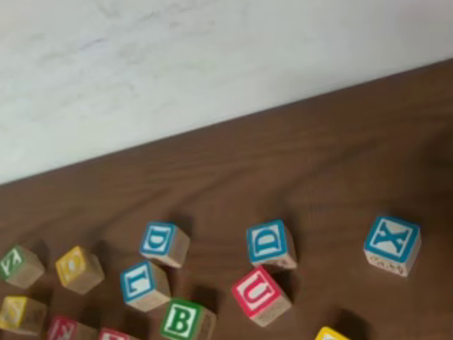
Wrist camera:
Which side of the cube at pixel (261, 297), right or left in the image, would need padding to protect it from a sideways knock against the green block at pixel (181, 323)? Left.
In image coordinates where x increases rightward, what sign, negative or positive, does the horizontal displacement from the cube at pixel (261, 297) to the green block at pixel (181, 323) have? Negative.
